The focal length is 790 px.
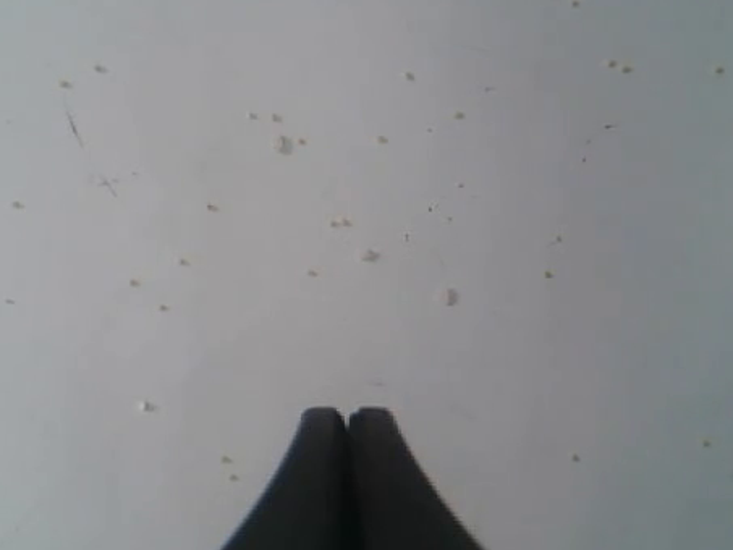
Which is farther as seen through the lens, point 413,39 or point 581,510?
point 581,510

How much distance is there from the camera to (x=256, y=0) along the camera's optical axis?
0.636 ft

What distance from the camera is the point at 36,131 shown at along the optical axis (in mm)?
192

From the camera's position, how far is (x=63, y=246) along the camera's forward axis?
0.653ft

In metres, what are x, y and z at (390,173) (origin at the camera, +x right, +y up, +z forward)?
(0.006, 0.026, 0.208)

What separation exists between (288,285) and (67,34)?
82mm

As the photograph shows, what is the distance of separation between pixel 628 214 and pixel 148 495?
0.494ft

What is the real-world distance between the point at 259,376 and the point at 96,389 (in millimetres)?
43

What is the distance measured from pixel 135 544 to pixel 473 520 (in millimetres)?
94

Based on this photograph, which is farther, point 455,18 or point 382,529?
point 455,18

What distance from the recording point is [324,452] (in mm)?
100

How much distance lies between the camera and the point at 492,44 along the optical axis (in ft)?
0.671

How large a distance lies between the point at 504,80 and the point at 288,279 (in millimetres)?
76

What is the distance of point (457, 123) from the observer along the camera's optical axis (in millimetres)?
208

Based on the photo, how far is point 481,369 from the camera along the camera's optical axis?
223 mm

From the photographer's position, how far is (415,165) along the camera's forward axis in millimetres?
208

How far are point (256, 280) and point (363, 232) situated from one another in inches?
1.22

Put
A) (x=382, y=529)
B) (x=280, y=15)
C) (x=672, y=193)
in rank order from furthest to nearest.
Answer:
(x=672, y=193) → (x=280, y=15) → (x=382, y=529)

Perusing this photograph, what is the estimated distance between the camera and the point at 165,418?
212 mm

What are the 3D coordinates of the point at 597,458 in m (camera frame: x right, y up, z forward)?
(0.066, -0.052, 0.233)

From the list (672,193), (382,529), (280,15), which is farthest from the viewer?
(672,193)

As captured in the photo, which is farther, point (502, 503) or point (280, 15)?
point (502, 503)

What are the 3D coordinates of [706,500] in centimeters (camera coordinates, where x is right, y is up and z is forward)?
(9.9, -6.6, 24.1)
